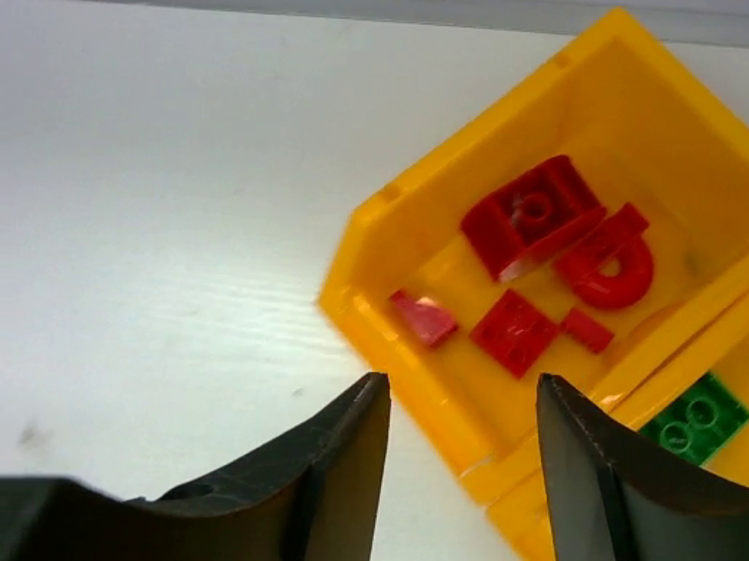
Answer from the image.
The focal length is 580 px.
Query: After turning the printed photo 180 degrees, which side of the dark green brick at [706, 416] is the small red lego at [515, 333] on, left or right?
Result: right
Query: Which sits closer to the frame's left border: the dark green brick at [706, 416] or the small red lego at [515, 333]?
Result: the small red lego
